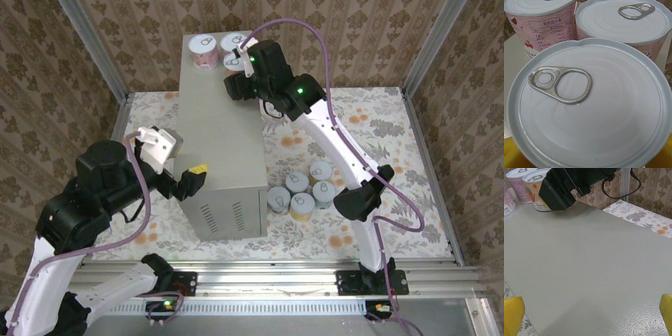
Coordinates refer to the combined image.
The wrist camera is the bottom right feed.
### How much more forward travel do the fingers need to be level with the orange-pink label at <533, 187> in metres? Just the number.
0.212

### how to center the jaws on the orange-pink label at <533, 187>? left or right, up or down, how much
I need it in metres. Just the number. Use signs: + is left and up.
(0.107, 0.071)

